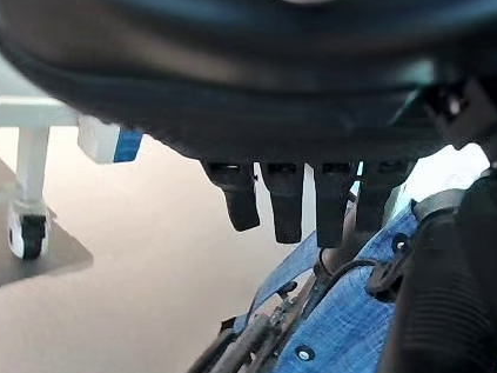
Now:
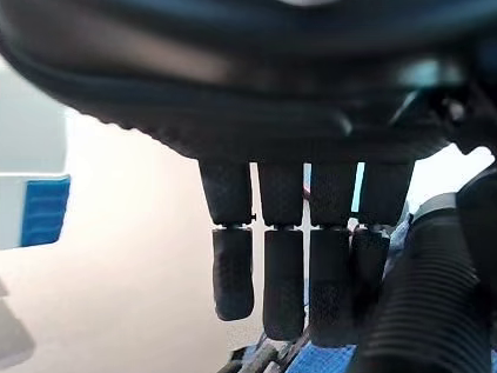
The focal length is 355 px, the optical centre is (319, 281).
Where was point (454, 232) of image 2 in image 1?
on the gripper
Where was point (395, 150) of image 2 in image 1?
on the gripper
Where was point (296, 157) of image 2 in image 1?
on the gripper
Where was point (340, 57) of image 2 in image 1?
on the gripper
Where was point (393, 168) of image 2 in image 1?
on the gripper
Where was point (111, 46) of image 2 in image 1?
on the gripper
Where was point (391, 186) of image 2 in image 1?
on the gripper
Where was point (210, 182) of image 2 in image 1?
on the gripper
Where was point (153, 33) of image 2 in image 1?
on the gripper
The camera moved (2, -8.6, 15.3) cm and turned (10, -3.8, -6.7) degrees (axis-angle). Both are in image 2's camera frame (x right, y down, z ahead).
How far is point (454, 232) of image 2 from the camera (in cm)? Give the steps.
Match in image 1: it moves with the camera, so can't triangulate
Depth by eye ≈ 9.7 cm
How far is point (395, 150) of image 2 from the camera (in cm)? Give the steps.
Match in image 1: it moves with the camera, so can't triangulate
Depth by eye ≈ 6.5 cm
